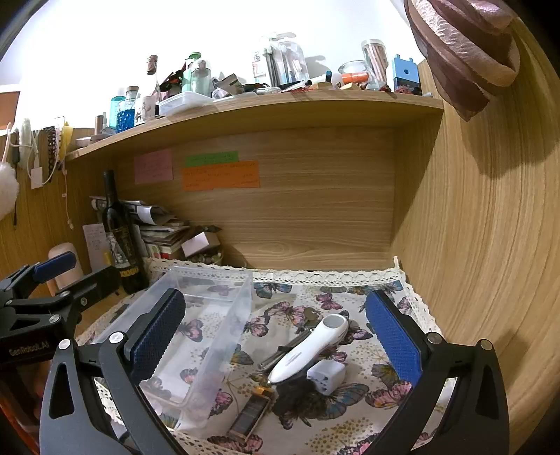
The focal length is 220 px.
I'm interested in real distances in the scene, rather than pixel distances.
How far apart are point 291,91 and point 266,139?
23.0cm

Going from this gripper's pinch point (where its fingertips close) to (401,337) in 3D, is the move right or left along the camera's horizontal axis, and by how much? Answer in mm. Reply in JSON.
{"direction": "right", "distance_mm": 50}

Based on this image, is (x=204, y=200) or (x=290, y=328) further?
(x=204, y=200)

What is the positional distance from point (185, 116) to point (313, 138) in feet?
0.920

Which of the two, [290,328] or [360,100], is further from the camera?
[290,328]

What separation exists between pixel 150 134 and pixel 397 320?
407mm

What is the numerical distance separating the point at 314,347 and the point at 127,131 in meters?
0.443

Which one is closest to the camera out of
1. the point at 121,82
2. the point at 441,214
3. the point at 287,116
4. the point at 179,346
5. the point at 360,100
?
the point at 360,100

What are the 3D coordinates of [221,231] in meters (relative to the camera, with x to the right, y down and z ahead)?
(-0.136, -0.002, 0.539)

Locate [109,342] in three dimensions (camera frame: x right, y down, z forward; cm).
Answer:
(-6.3, 4.2, 5.7)

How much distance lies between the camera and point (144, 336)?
0.217ft

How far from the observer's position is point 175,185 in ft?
1.709

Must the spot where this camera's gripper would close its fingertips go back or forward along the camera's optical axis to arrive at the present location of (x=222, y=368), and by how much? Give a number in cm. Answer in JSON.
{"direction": "forward", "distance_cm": 9.5}

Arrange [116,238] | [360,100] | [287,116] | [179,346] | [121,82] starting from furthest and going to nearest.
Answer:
[121,82] > [116,238] > [287,116] > [179,346] > [360,100]

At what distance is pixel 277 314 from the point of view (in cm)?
35.8

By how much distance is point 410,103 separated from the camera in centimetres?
20.2

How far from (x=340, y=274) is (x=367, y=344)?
18.5cm

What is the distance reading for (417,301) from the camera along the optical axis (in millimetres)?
293

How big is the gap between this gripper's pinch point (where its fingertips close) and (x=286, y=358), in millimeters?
168

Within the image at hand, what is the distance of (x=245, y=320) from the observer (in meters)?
0.335

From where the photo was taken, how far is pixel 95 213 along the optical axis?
448mm

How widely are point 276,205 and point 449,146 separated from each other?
380 millimetres

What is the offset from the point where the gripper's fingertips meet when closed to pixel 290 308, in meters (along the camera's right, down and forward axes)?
(0.027, 0.101, 0.246)

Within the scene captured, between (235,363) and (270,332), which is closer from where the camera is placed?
(235,363)

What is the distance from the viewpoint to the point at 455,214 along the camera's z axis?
0.207 m

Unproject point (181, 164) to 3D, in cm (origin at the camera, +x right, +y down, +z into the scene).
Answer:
(-24.0, -17.5, 50.1)

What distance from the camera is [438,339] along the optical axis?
0.058 metres
